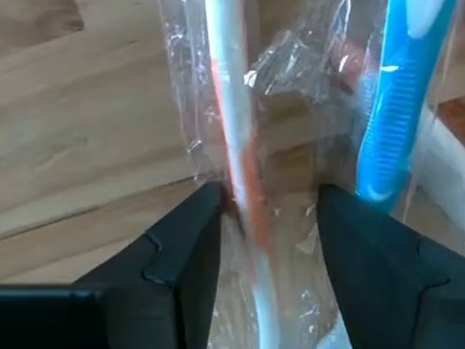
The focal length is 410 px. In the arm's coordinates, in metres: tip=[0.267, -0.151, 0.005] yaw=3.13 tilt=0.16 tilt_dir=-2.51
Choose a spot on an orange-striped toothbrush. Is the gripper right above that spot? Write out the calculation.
Orange-striped toothbrush: at (231, 92)
Where the gripper would land: (267, 203)
Offset right in the picture ≈ -0.010 m
Offset up in the picture ≈ 0.031 m
Picture right, in the arm's axes = (cos(yaw), sin(yaw)) = (cos(3.13), sin(3.13)) = (-1.000, 0.012)
Picture up, in the arm's axes = (-sin(yaw), cos(yaw)) = (-0.012, -1.000)
Move = offset right × picture right + offset up × picture up = -0.010 × (-1.000, 0.012) + 0.031 × (-0.012, -1.000) = (0.010, -0.031) m
New position = tip + move = (0.267, -0.151) + (0.010, -0.031) = (0.277, -0.182) m
Length of the move = √(0.010² + (-0.031)²) = 0.033 m
Lined up (within 0.02 m)? 0.033 ≥ 0.02, so no
